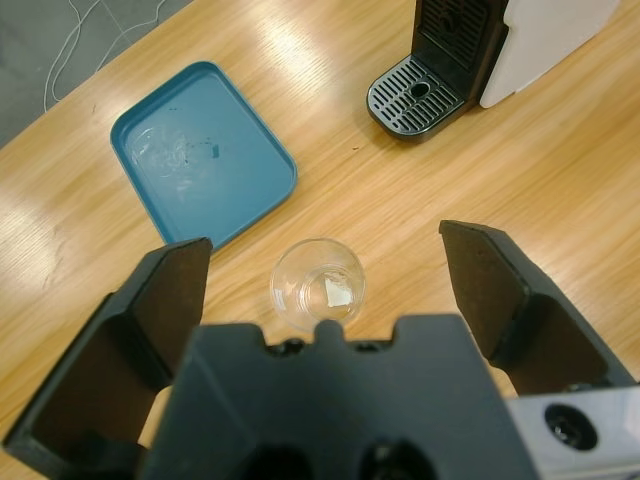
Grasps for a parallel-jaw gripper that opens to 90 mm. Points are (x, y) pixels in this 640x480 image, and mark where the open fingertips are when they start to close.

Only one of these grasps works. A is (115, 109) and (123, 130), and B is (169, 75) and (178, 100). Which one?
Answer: B

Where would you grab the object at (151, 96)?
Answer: [[245, 122], [264, 109]]

